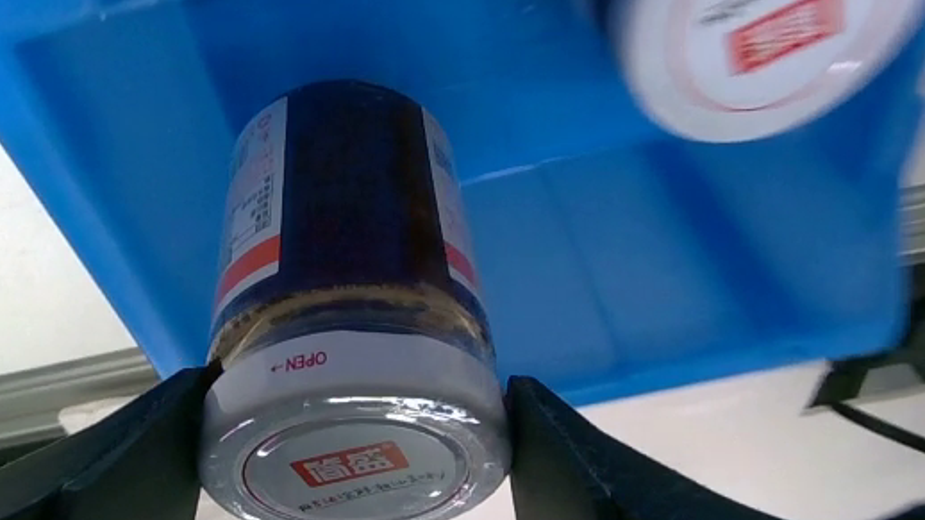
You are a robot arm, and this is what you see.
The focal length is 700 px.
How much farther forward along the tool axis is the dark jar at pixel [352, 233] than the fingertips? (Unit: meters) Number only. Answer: 0.016
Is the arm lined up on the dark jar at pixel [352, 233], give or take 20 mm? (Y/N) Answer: N
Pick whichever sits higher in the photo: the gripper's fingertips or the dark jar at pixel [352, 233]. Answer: the dark jar at pixel [352, 233]
